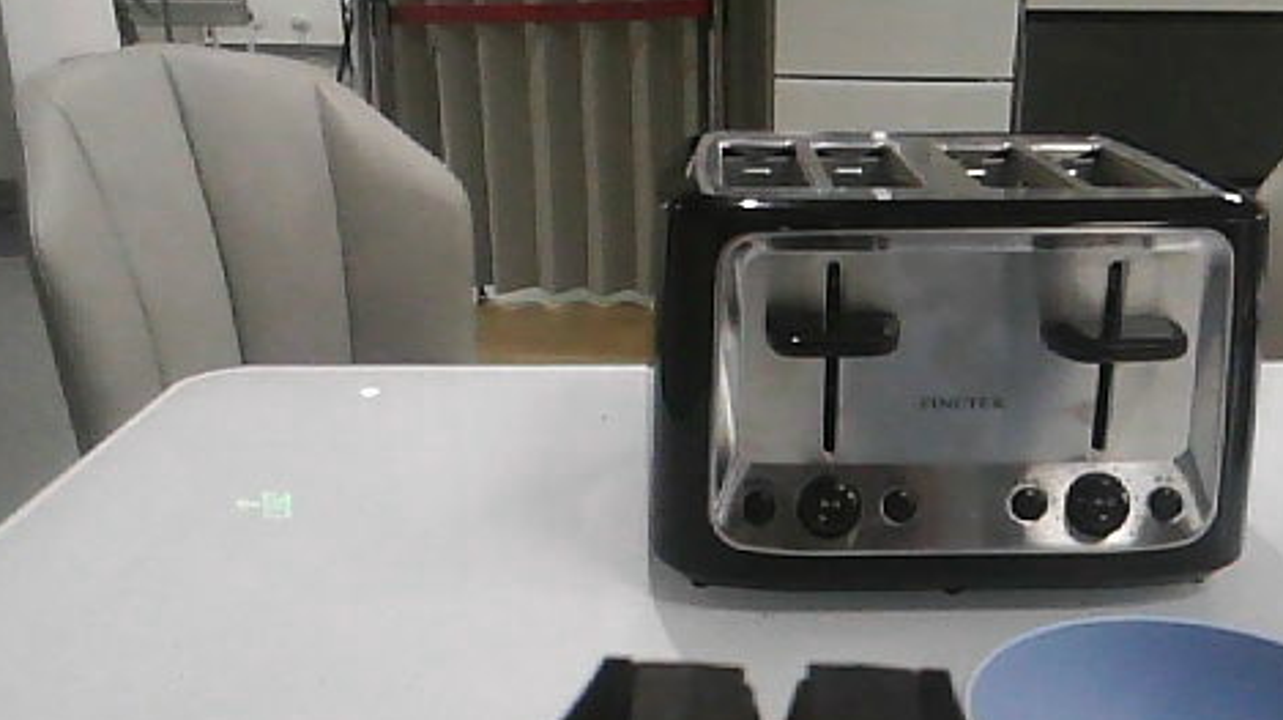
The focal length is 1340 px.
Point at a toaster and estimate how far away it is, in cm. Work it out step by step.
Location: (958, 354)
Edges: (659, 357), (1255, 367)
Apparent size = √((1255 - 659)² + (367 - 357)²) = 596 px
Actual size ≈ 24.9 cm
Depth = focal length · actual size / apparent size = 1340 · 24.9 / 596 = 56.0 cm
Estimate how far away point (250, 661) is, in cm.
53.3
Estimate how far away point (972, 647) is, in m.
0.553
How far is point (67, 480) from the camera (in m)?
0.714
